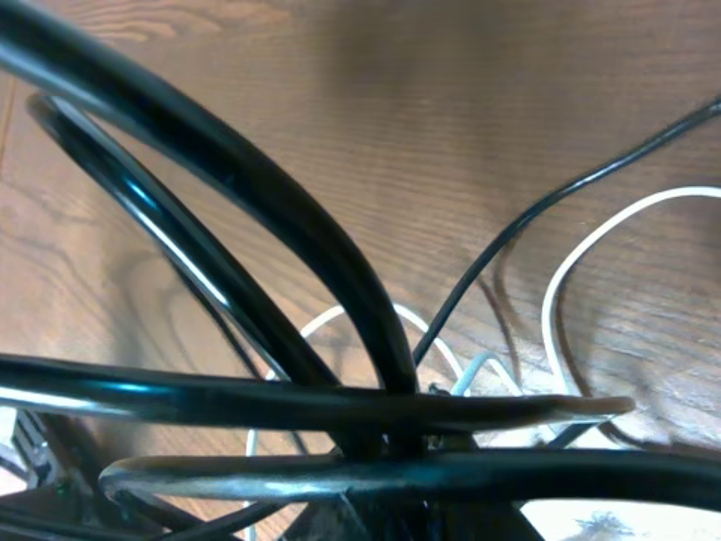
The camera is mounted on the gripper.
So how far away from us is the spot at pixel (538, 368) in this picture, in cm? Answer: 18.9 cm.
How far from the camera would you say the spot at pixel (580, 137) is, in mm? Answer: 185 mm.
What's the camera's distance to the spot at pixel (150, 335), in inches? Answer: 16.1 in.
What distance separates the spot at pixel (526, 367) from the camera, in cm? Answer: 19.2 cm.
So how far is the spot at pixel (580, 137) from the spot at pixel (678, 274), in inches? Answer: 2.5 in.
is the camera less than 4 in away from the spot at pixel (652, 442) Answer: No.
